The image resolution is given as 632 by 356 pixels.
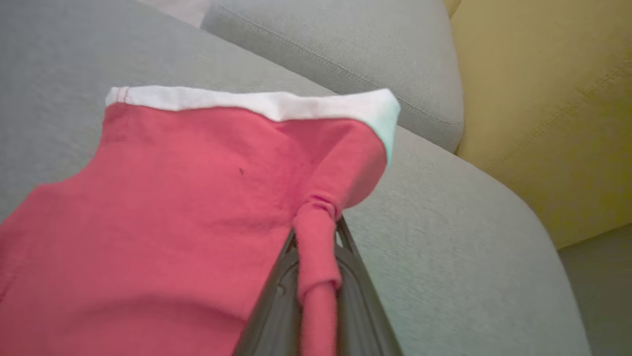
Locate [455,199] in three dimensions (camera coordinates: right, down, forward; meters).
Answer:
(0.148, 0.002, 0.258)

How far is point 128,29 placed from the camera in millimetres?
232

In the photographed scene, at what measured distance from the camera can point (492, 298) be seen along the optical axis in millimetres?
198

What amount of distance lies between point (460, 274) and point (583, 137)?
0.346m

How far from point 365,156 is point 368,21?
559 mm

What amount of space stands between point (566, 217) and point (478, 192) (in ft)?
1.061

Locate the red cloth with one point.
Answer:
[197, 207]

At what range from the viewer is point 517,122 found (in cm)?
40.3

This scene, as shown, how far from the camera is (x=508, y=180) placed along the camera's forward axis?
0.433 m

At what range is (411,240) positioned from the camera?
19.9cm

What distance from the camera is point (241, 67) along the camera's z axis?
26.1 centimetres

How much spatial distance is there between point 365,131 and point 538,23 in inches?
24.71

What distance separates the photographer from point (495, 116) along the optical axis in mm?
449

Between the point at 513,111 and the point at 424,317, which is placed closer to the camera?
the point at 424,317

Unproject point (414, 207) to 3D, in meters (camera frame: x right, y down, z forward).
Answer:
(0.090, 0.009, 0.223)

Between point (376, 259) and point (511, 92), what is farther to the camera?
point (511, 92)

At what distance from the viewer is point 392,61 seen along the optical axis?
457mm

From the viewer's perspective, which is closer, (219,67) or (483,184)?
(219,67)
